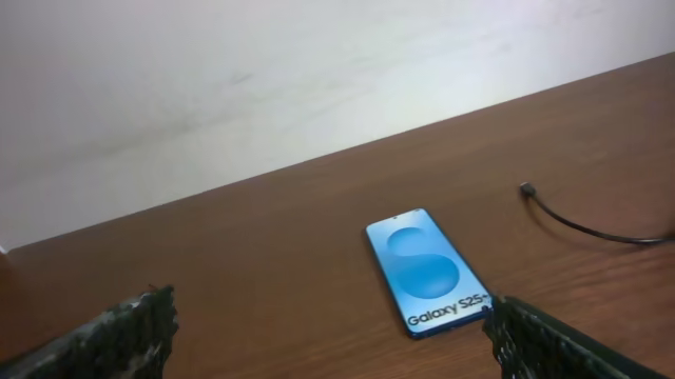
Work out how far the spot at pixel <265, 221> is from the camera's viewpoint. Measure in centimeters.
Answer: Roughly 49 cm
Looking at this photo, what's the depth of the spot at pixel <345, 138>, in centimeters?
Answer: Roughly 63 cm
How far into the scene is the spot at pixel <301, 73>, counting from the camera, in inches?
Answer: Roughly 22 in
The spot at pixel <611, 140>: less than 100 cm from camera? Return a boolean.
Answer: True
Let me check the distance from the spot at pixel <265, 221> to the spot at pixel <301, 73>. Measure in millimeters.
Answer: Roughly 253 mm
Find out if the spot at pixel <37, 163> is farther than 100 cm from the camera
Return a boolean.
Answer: False
